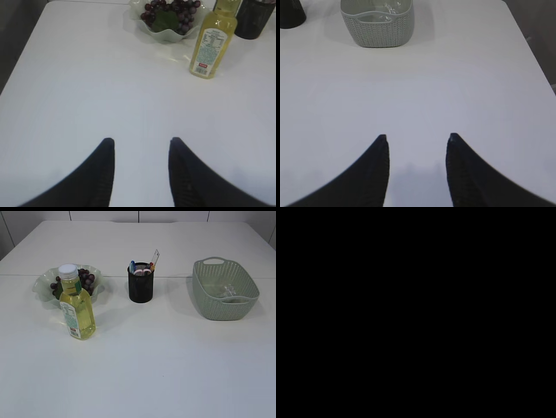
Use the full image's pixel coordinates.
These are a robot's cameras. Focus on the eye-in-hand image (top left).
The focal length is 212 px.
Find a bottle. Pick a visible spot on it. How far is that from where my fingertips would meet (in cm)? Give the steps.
Where the fingertips would meet: pixel (141, 152), depth ≈ 12.0 cm
Bottle: pixel (213, 39), depth ≈ 40.8 cm
Ahead = object depth - fingertip depth = 40.8 - 12.0 = 28.8 cm
Right of the fingertips ≈ 14.2 cm
Down from the fingertips ≈ -14.0 cm
Total distance = sqrt(ahead^2 + right^2 + down^2) = sqrt(28.8^2 + 14.2^2 + (-14.0)^2) = 35.0 cm
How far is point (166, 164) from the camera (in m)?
0.358
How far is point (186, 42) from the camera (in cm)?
56.8
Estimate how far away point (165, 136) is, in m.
0.391
